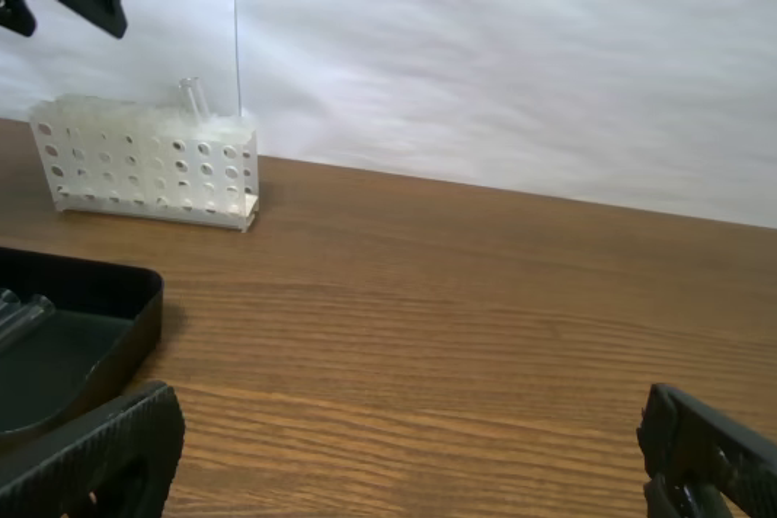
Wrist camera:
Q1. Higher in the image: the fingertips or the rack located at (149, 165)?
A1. The rack located at (149, 165).

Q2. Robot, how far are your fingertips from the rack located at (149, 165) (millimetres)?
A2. 423 millimetres.

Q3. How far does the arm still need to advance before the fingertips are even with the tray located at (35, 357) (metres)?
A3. 0.133 metres.

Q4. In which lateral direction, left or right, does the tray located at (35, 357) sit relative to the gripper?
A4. Left.

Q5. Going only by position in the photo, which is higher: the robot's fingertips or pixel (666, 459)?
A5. The robot's fingertips.

